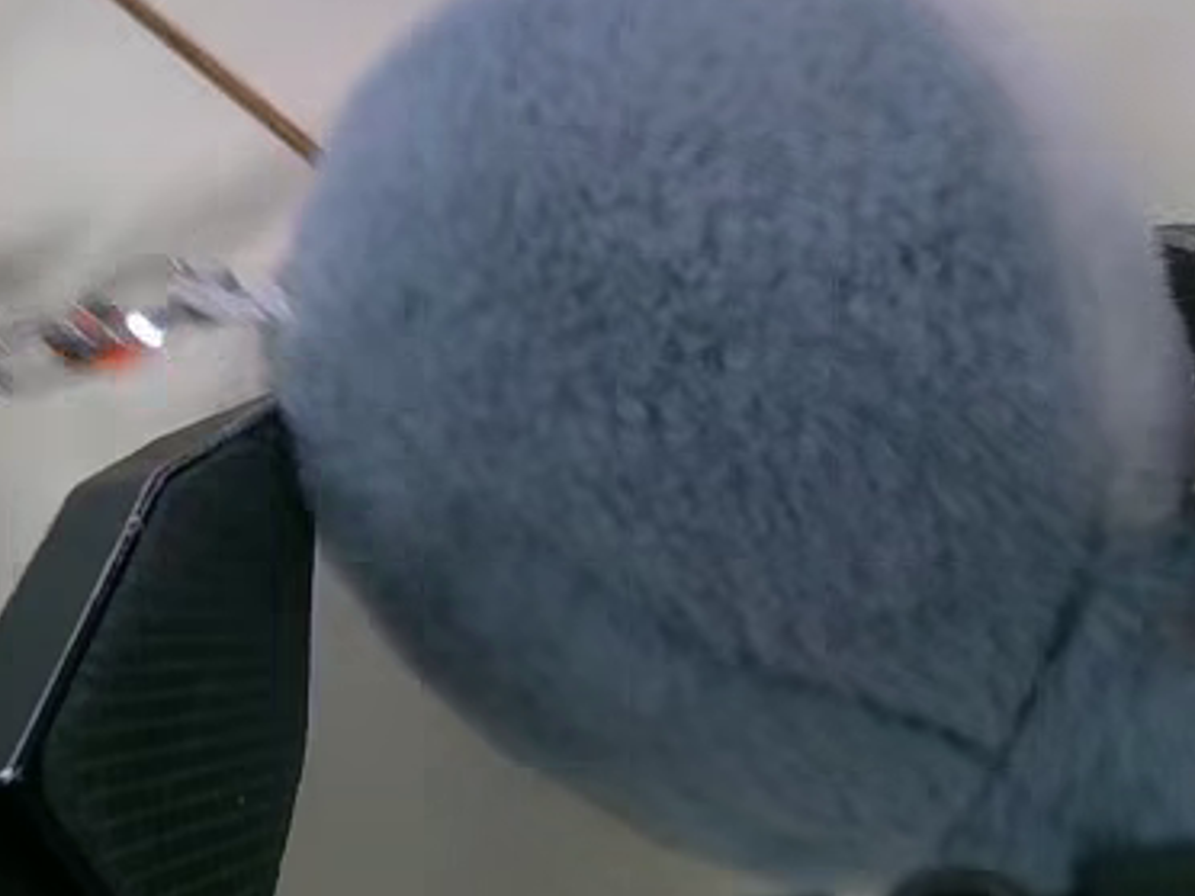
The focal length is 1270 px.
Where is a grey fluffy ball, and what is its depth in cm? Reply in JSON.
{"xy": [708, 374], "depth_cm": 7.8}
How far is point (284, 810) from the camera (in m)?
0.081
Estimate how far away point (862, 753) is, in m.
0.077
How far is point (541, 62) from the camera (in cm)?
8.6
